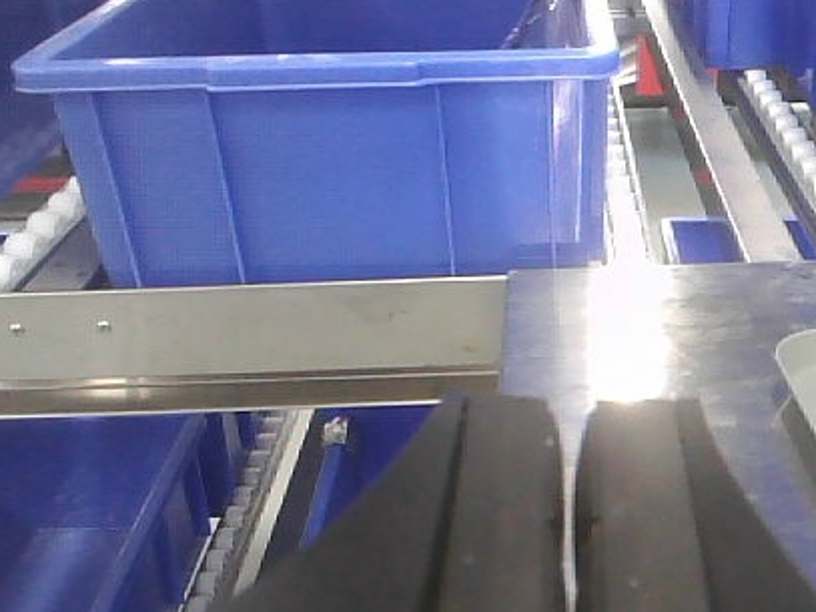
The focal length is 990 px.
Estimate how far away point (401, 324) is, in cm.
63.8
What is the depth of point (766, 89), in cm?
103.5
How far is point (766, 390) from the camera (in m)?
0.466
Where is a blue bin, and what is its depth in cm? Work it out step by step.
Position in the image: (309, 103)
Endpoints: (58, 109), (605, 89)
Size in pixels = sqrt((605 - 58)**2 + (109 - 89)**2) = 547 px
Real size ~ 31.8 cm
Distance from the camera = focal length * real size / size in pixels = 990 * 31.8 / 547 = 57.6 cm
